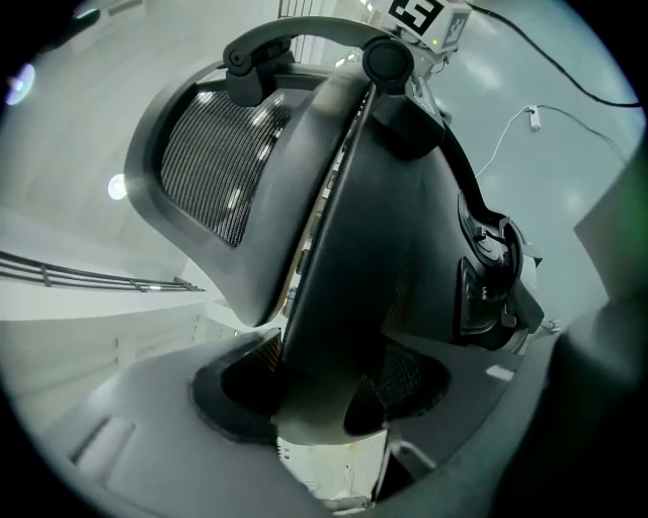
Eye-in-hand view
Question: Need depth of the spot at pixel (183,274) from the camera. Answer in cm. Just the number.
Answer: 277.2

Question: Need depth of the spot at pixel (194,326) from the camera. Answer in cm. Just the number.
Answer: 211.8

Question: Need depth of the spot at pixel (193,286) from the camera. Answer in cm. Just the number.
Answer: 275.8

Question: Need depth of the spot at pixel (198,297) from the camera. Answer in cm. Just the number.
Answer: 204.9

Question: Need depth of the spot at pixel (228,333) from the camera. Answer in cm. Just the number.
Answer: 354.8

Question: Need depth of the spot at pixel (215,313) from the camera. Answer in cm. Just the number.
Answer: 207.5

